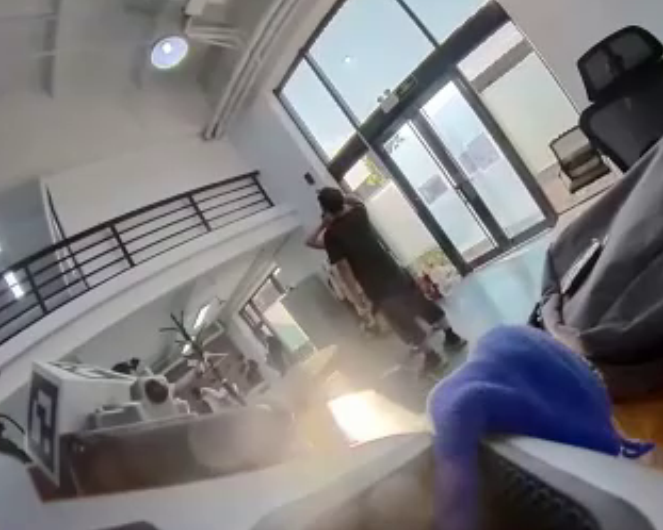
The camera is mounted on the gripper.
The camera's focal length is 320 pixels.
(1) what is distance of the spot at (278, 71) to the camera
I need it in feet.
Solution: Close to 17.4 ft.
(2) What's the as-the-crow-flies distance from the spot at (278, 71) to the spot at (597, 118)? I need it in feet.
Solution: Around 18.3 ft, point to point.
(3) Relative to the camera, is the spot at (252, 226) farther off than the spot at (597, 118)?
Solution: Yes
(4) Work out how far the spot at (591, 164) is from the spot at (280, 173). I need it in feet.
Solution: I'd say 16.2 ft.
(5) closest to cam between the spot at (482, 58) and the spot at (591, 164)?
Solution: It looks like the spot at (591, 164) is nearer.
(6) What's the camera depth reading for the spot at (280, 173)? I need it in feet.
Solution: Roughly 19.4 ft.
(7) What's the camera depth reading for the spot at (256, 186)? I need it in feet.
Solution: 20.6 ft from the camera.
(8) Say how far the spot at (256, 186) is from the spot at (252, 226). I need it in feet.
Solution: ~3.5 ft
